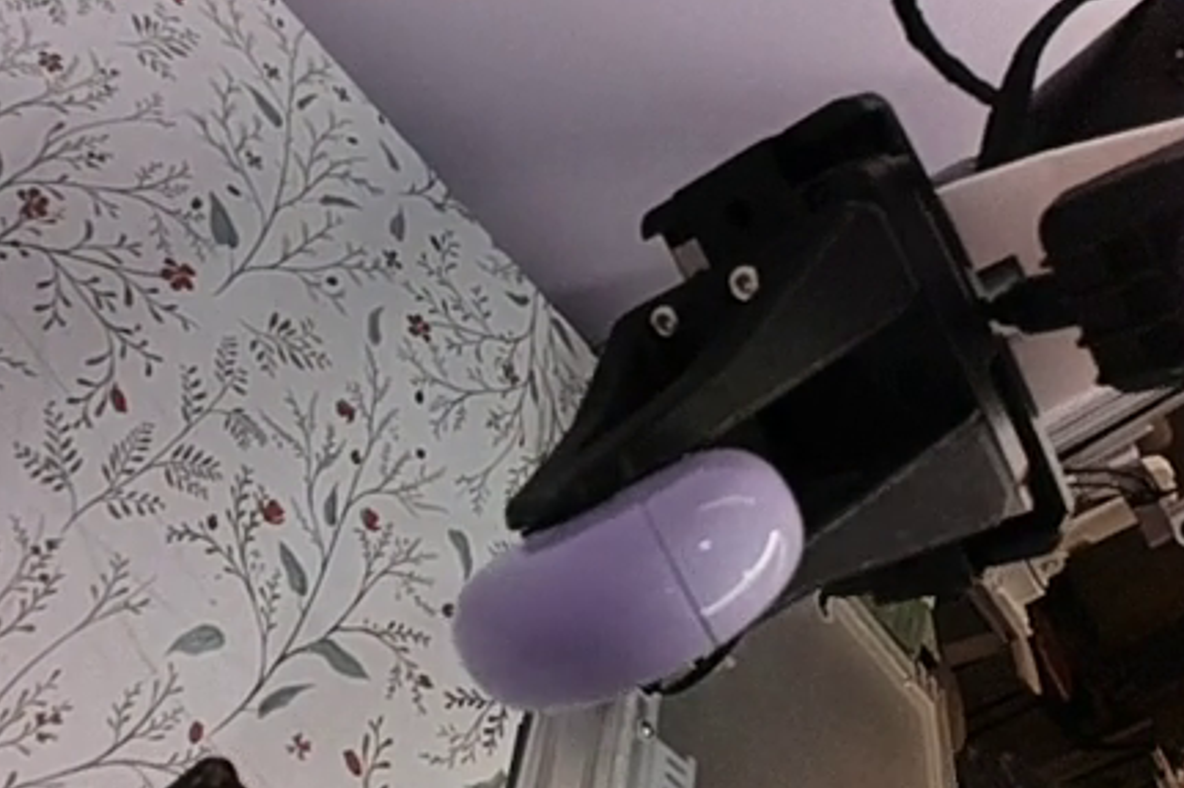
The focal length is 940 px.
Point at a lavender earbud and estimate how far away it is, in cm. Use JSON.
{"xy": [611, 599], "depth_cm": 10.1}
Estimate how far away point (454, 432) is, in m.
0.504
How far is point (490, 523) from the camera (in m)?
0.487
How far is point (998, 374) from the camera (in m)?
0.172
